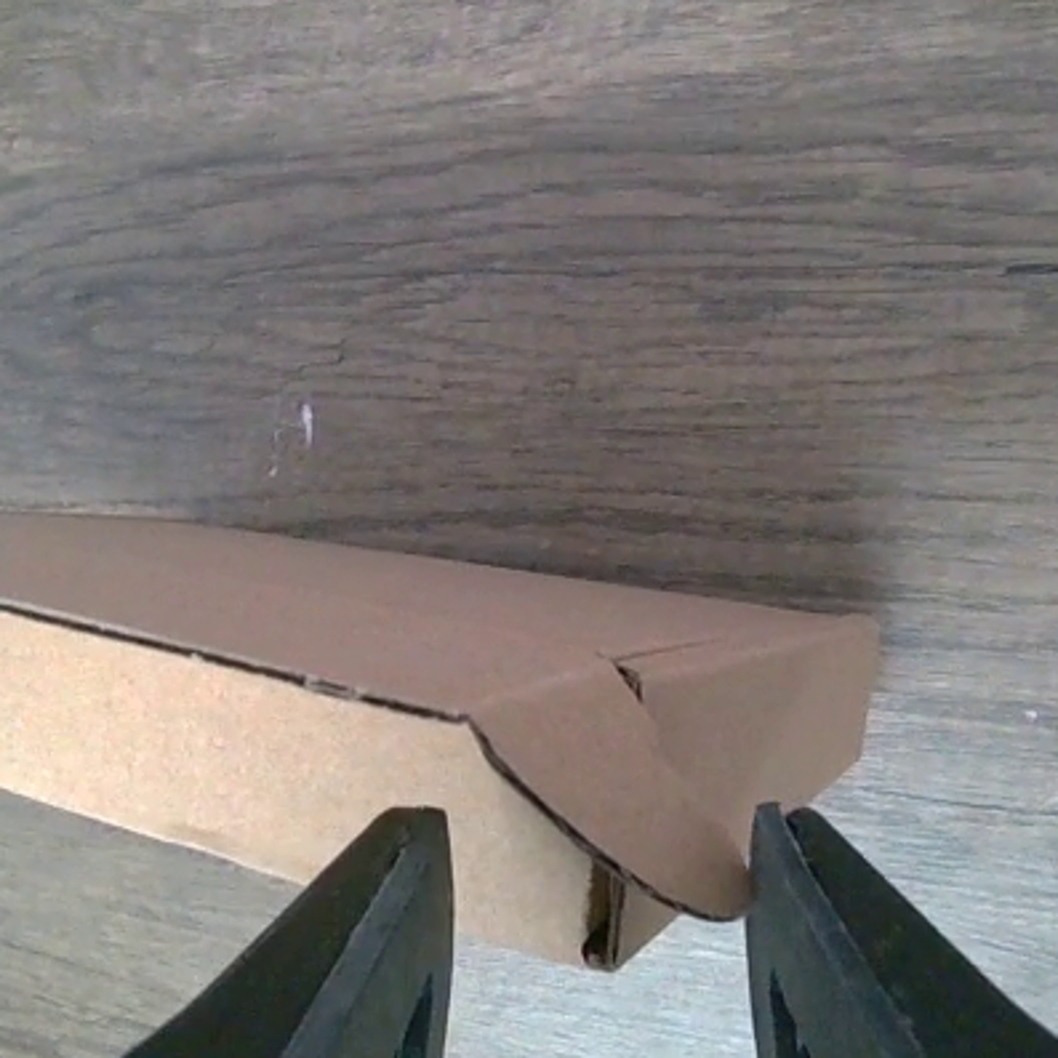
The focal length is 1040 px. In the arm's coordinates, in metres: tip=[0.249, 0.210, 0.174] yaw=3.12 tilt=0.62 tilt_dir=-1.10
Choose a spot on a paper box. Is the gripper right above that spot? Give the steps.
Paper box: at (209, 688)
Where the gripper would land: (608, 863)
Gap right in the image ≈ -0.051 m
Gap up in the image ≈ 0.014 m
Image right, in the arm's axes = (cos(yaw), sin(yaw)) = (cos(3.12), sin(3.12)) = (-1.000, 0.022)
Image up, in the arm's axes = (-sin(yaw), cos(yaw)) = (-0.022, -1.000)
Move = gap right × image right + gap up × image up = -0.051 × (-1.000, 0.022) + 0.014 × (-0.022, -1.000) = (0.051, -0.015) m
Target = tip + move = (0.249, 0.210) + (0.051, -0.015) = (0.300, 0.195) m
Distance to move = √(0.051² + (-0.015)²) = 0.053 m
Lined up (within 0.02 m)? 0.053 ≥ 0.02, so no
